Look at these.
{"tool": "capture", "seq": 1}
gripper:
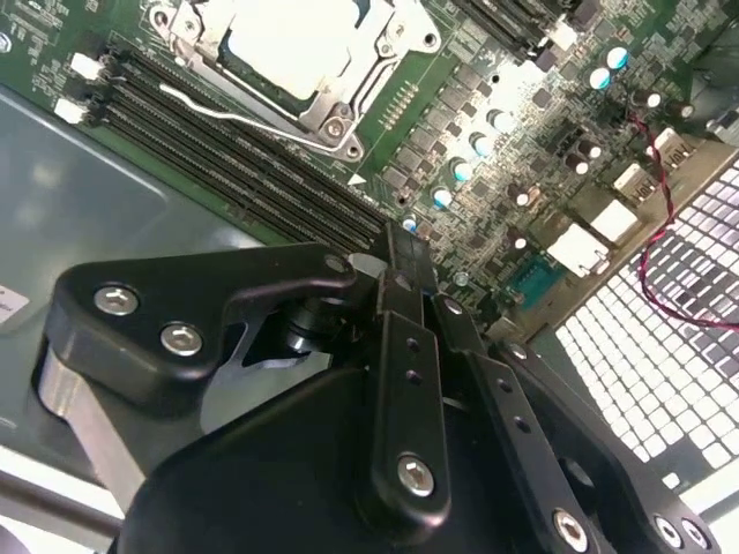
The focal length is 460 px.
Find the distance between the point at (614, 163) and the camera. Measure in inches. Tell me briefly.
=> The camera is 8.1 in from the point at (614, 163).
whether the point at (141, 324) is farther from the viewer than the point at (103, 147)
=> No.
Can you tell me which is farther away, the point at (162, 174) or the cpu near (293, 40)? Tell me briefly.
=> That's the point at (162, 174).
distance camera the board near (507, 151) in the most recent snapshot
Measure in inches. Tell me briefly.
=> 8.2 in.
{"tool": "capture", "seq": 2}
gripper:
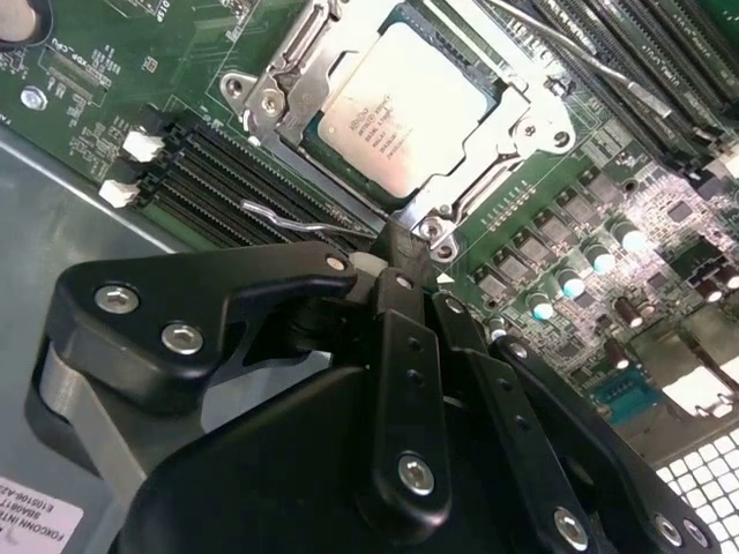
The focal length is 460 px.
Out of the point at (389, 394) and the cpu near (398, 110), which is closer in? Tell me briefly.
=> I'd say the point at (389, 394).
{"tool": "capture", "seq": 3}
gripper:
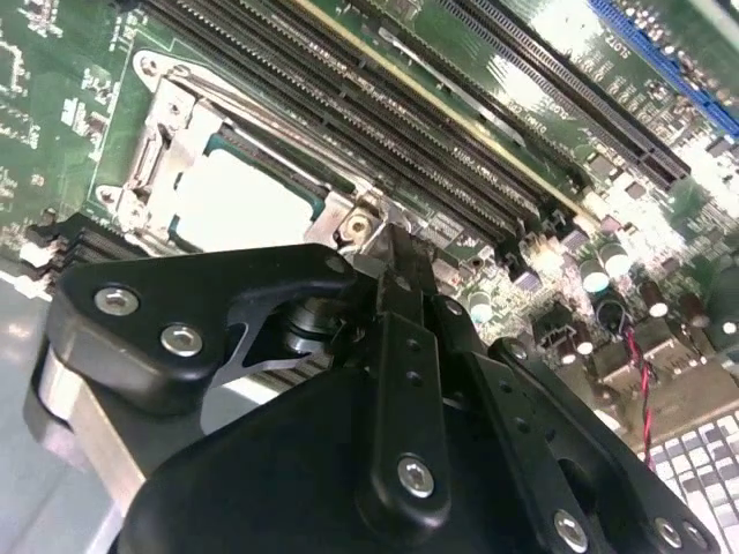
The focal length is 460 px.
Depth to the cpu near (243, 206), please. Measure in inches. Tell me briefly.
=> Looks like 6.3 in.
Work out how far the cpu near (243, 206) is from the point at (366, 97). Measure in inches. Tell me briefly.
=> Somewhere around 2.2 in.
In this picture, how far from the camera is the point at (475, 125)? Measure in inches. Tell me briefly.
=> The point at (475, 125) sits about 5.4 in away.
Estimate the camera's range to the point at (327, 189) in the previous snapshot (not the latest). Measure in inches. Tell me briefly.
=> The camera is 6.6 in from the point at (327, 189) in the previous snapshot (not the latest).
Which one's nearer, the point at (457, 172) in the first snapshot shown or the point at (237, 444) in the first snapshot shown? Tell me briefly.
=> That would be the point at (237, 444) in the first snapshot shown.
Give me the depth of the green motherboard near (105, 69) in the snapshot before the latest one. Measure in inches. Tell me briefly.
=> Somewhere near 5.9 in.
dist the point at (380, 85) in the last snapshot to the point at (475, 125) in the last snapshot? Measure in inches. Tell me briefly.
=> Around 1.2 in, point to point.
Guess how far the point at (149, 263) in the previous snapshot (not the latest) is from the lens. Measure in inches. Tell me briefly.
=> I'd say 3.2 in.
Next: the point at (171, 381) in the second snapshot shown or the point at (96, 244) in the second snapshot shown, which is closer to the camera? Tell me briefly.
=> Should be the point at (171, 381) in the second snapshot shown.
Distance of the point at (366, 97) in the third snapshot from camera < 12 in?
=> Yes.
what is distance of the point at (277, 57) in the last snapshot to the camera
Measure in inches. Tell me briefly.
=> The camera is 5.2 in from the point at (277, 57) in the last snapshot.
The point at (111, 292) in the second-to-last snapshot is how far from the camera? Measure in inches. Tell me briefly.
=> It's 2.8 in away.
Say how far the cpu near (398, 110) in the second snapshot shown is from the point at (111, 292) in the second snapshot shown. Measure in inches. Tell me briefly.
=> Best guess: 4.1 in.
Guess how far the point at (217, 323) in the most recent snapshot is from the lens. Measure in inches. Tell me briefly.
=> Looks like 3.0 in.
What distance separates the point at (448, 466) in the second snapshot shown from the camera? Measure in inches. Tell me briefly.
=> It's about 2.6 in away.
